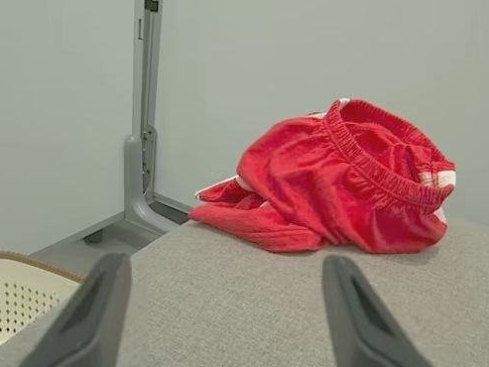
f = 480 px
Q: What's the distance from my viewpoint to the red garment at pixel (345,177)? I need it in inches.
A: 16.5
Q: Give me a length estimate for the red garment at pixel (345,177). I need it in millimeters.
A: 184
